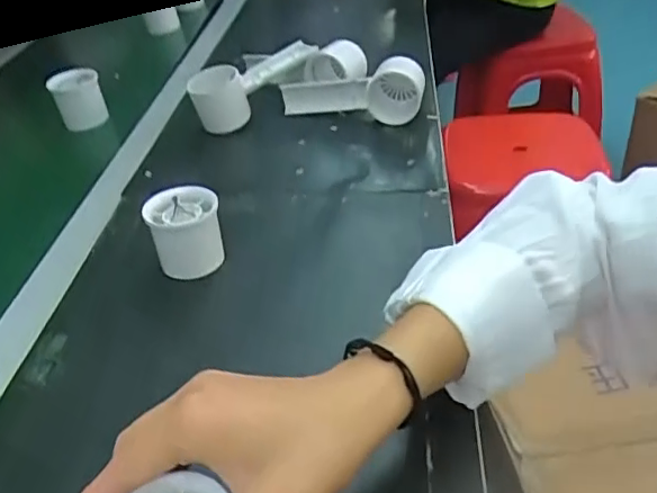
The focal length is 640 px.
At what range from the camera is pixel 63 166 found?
0.76 m

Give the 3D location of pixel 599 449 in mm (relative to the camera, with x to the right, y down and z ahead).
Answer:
(309, 232, 731)

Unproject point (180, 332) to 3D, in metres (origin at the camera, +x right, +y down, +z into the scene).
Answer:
(-0.116, 0.068, 0.503)

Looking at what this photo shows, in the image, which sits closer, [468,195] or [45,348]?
[45,348]

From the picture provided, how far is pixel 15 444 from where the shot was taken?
404 mm

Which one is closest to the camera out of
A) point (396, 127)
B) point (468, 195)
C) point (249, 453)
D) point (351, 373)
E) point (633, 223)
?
point (249, 453)

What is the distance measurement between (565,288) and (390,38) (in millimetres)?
954

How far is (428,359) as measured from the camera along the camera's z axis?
1.098 ft

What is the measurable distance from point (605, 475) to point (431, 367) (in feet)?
1.66

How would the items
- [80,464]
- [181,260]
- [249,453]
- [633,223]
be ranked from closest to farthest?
[249,453]
[633,223]
[80,464]
[181,260]

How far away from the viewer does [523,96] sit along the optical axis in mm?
1668

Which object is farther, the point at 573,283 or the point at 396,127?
the point at 396,127

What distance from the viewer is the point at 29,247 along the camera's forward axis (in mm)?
786

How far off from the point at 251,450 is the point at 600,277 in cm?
21.5

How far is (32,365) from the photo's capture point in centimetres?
43.5

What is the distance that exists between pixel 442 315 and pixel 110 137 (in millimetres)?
566

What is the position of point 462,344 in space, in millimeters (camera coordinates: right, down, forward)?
(68, 50, 323)

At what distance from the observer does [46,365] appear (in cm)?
43.5

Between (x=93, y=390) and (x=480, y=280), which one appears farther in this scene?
(x=93, y=390)

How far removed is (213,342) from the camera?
517 mm

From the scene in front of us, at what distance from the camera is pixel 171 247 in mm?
489

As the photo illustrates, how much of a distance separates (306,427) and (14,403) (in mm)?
240

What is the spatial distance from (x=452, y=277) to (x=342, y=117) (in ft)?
1.43
